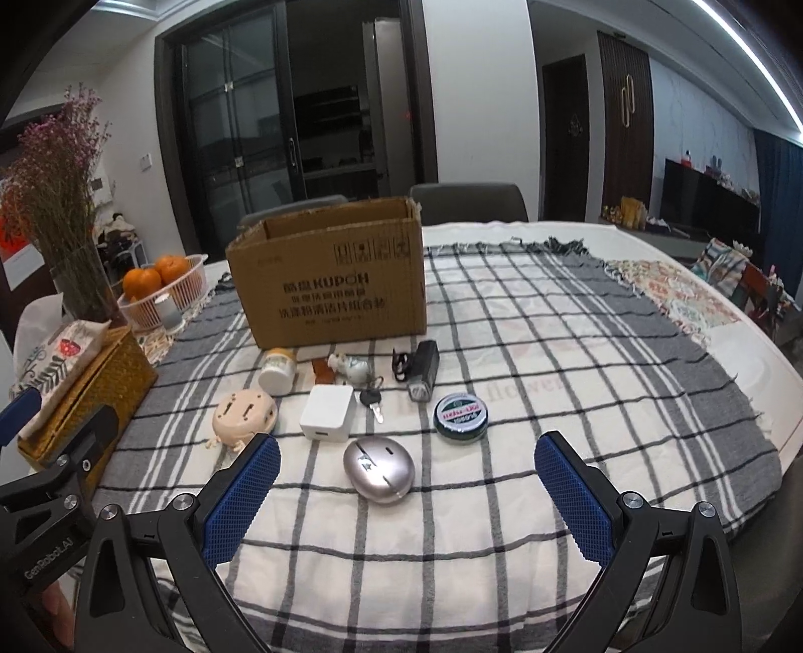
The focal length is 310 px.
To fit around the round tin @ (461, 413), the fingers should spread 2 in.
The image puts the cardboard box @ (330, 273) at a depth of 13 in.
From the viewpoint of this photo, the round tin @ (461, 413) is 10 in away.
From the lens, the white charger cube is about 11 in away.
